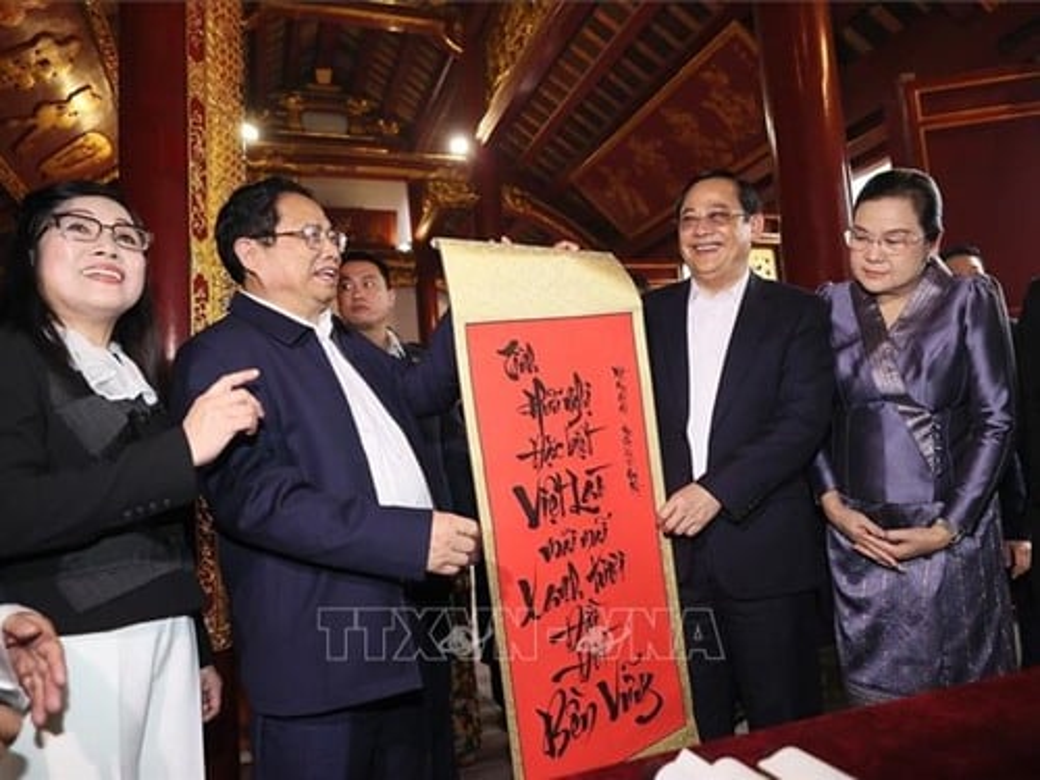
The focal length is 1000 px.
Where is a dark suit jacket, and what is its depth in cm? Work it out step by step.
Pixel: (315, 510)
Edge pixels: (298, 323), (335, 706)
Apparent span = sqrt((335 - 298)**2 + (706 - 323)**2) = 385 px
Physical span ~ 62.9 cm
Distance = focal length * physical span / apparent span = 1000 * 62.9 / 385 = 163.4 cm
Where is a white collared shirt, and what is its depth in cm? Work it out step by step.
Pixel: (371, 425)
Edge pixels: (244, 292), (421, 508)
Apparent span = sqrt((421 - 244)**2 + (508 - 292)**2) = 279 px
Physical span ~ 49.3 cm
Distance = focal length * physical span / apparent span = 1000 * 49.3 / 279 = 176.7 cm
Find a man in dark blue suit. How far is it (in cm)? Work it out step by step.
Pixel: (741, 462)
Edge pixels: (720, 171), (758, 724)
Apparent span = sqrt((758 - 720)**2 + (724 - 171)**2) = 554 px
Physical span ~ 108.3 cm
Distance = focal length * physical span / apparent span = 1000 * 108.3 / 554 = 195.5 cm
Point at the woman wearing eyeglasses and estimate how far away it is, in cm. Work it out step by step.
Pixel: (916, 452)
Edge pixels: (907, 169), (920, 689)
Apparent span = sqrt((920 - 907)**2 + (689 - 169)**2) = 520 px
Physical span ~ 99.4 cm
Distance = focal length * physical span / apparent span = 1000 * 99.4 / 520 = 191.2 cm
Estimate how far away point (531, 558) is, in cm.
174.2
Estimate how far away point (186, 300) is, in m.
2.655
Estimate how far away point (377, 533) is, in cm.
157.7
